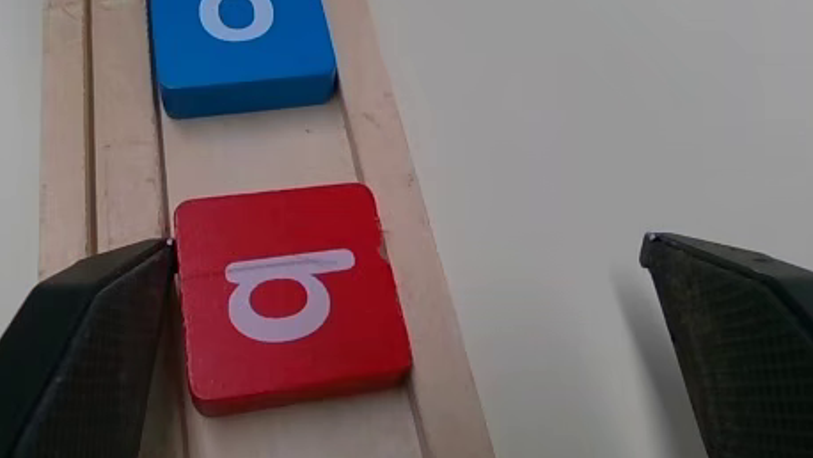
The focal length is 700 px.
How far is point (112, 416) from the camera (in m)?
0.07
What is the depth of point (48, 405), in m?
0.06
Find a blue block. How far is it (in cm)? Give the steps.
Position in the image: (238, 25)
Edge pixels: (153, 41), (325, 24)
Apparent span = √((325 - 153)² + (41 - 24)²) = 173 px
Real span ≈ 3.2 cm
Depth = focal length · real span / apparent span = 700 · 3.2 / 173 = 12.9 cm
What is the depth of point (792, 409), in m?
0.07
